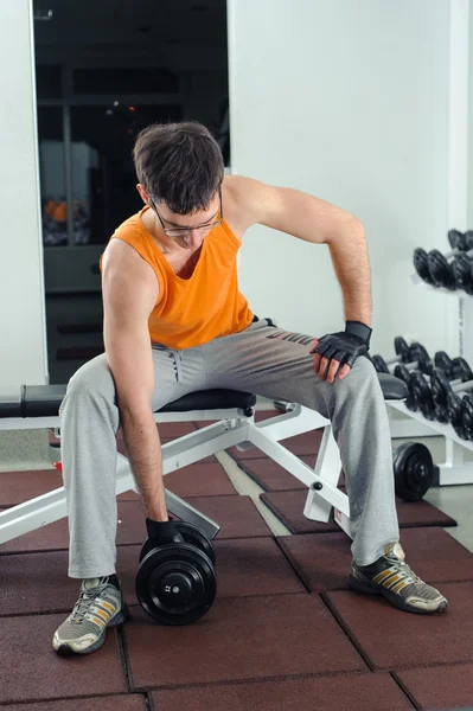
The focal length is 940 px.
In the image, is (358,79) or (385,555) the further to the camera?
(358,79)

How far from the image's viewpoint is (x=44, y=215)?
12.4ft

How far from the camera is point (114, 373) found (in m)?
1.84

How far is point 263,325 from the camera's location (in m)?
2.26

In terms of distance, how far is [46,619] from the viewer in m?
1.90

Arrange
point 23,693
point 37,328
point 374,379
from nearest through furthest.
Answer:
point 23,693, point 374,379, point 37,328

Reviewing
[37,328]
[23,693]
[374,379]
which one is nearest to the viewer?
[23,693]

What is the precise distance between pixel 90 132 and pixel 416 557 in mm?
2326

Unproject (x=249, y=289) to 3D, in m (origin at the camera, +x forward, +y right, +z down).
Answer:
(3.92, 0.05, -0.28)

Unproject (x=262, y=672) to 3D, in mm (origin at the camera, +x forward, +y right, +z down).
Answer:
(1650, 46, 559)

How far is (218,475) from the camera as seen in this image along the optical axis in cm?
299

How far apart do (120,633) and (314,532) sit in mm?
711

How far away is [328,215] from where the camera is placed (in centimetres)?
205

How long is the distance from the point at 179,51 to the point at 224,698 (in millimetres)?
2846

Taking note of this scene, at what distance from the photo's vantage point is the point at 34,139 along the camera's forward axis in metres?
3.63

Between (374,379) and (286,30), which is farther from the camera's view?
(286,30)

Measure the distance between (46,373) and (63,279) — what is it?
0.39m

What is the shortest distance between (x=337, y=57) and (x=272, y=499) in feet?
6.59

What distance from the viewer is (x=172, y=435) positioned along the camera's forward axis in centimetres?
351

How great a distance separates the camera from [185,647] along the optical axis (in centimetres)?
175

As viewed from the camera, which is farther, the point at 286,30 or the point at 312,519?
the point at 286,30

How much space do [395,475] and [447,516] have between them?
187 millimetres

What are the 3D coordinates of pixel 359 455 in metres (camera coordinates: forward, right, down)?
(1.92, 0.25, 0.20)
